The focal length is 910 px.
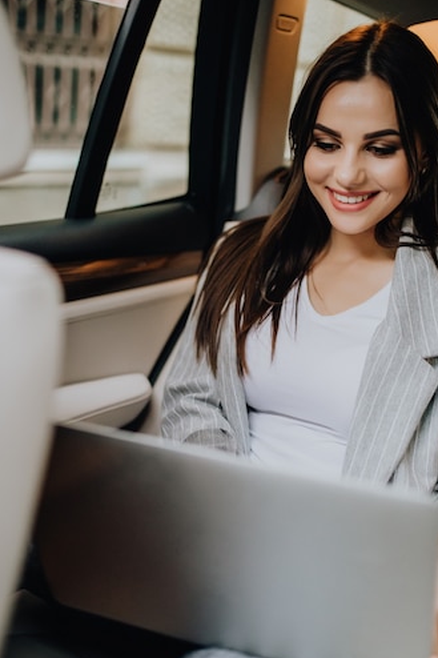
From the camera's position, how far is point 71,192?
1.97m

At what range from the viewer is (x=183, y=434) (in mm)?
1392

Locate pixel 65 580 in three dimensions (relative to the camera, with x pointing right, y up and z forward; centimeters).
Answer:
(-16, -27, 96)

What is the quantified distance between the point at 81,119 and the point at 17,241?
0.43 m

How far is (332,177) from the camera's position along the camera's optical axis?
1357 millimetres

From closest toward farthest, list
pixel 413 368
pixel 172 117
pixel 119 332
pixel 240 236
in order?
pixel 413 368 < pixel 240 236 < pixel 119 332 < pixel 172 117

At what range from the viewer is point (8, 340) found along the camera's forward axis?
65 cm

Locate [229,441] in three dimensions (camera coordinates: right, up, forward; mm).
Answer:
(16, -172, 1387)

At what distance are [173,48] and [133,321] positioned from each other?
1.57m

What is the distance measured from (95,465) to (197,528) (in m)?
0.12

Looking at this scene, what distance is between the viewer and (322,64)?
1393 millimetres

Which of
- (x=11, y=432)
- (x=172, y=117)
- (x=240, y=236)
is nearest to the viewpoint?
(x=11, y=432)

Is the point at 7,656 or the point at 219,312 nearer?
the point at 7,656

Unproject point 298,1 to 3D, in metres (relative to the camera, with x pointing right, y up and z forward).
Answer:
(0.18, 0.74, 2.08)

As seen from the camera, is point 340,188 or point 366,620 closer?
point 366,620

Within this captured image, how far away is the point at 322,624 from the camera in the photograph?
2.64 feet

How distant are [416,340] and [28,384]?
29.7 inches

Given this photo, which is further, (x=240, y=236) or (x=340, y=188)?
(x=240, y=236)

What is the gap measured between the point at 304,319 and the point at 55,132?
1846 mm

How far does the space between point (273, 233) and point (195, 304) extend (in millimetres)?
178

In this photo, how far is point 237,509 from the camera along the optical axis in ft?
2.63

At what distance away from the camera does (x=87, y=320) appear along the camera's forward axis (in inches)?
71.8

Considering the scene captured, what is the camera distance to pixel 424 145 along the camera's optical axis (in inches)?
53.7
